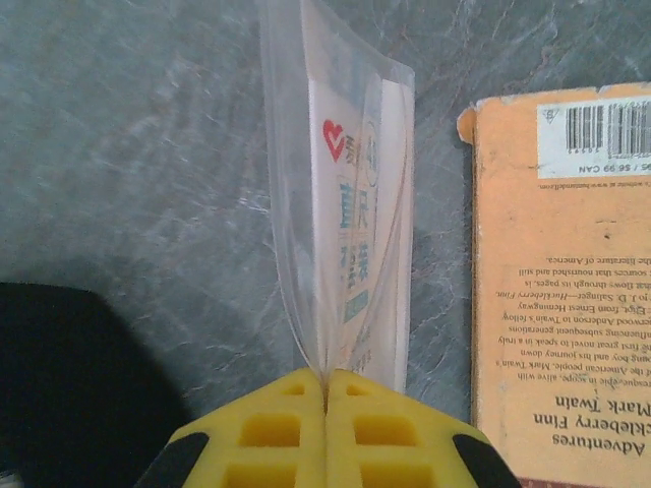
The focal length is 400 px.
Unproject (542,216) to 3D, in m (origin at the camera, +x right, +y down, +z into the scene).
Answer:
(0.090, -0.010, 0.166)

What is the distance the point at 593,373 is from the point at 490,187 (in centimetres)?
8.7

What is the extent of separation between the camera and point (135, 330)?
22.3 cm

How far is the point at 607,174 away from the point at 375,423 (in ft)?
0.49

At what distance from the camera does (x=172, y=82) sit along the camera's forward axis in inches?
8.78

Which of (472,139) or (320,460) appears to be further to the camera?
(472,139)

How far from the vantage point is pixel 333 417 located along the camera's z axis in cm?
6.9

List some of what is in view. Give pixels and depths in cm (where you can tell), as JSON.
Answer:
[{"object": "clear plastic packet", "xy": [351, 235]}, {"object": "orange book", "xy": [558, 285], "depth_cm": 16.4}]

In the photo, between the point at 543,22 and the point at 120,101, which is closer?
the point at 543,22

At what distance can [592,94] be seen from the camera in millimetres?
162

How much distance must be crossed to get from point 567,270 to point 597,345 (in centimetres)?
3.2

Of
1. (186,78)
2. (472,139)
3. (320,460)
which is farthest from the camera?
(186,78)

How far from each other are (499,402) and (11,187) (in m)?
0.29

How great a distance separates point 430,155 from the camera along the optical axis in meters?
0.20

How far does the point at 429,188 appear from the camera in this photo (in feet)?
0.64

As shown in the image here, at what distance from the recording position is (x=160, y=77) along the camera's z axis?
224mm

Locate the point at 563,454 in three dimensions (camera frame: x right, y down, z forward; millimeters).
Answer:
(96, 88, 162)

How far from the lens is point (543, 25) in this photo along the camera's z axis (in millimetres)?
190
